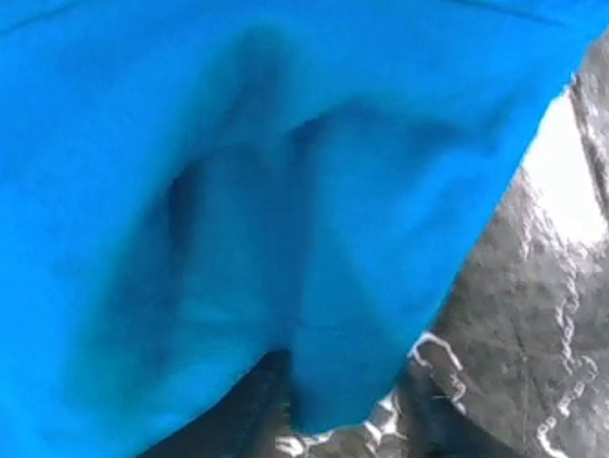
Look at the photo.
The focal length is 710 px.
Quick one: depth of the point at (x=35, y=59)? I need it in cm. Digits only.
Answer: 12.5
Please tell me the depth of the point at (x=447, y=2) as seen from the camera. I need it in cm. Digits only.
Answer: 11.3
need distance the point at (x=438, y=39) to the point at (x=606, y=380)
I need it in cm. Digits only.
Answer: 8.1
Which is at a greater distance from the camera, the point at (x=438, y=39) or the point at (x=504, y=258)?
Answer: point at (x=504, y=258)
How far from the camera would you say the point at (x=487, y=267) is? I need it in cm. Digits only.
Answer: 13.7
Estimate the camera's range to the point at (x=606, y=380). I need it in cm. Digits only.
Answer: 14.5
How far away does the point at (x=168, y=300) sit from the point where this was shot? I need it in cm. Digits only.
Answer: 14.1
